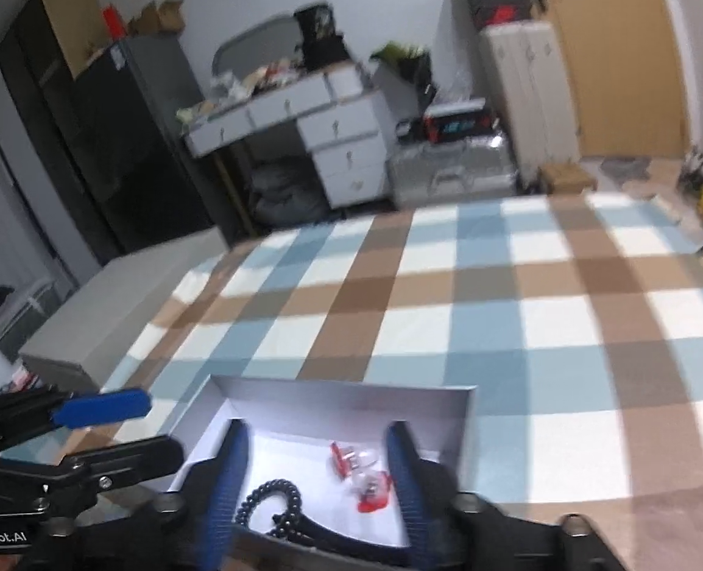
The actual distance between the surface at column 264, row 438 and the surface at column 153, row 392 is close to 0.2 m.
The actual distance between the surface at column 126, row 163 and the surface at column 57, row 185 is close to 0.9 m.
The actual distance between the surface at column 357, row 30 and the surface at column 552, row 338 is close to 2.0 m.
Out of the surface at column 153, row 392 and the surface at column 126, row 163, closest to the camera is the surface at column 153, row 392.
From where the picture was taken, the surface at column 552, row 338 is about 0.3 m away.
Of the two, the surface at column 264, row 438 and the surface at column 57, row 185, the farther is the surface at column 57, row 185.
The z-distance from the camera to the surface at column 357, row 30 is 1.6 m.
The estimated depth of the surface at column 343, row 139 from the camera is 1.6 m.
